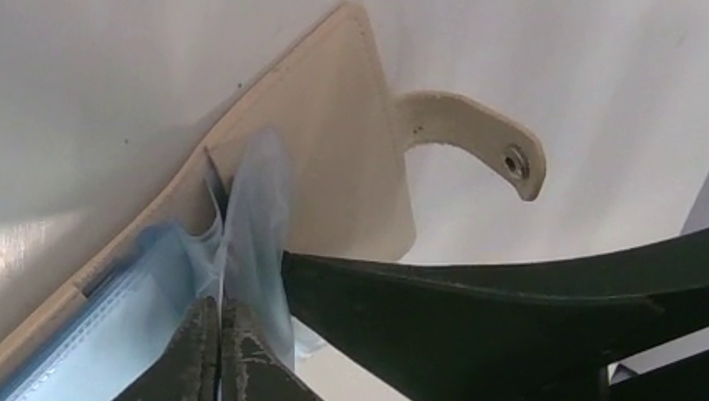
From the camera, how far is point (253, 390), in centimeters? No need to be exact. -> 9
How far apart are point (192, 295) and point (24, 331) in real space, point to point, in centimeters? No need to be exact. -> 4
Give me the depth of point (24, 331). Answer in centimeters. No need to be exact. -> 14
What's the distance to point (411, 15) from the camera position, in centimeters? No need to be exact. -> 21
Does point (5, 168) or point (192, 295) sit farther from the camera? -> point (192, 295)
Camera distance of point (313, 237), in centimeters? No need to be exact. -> 21
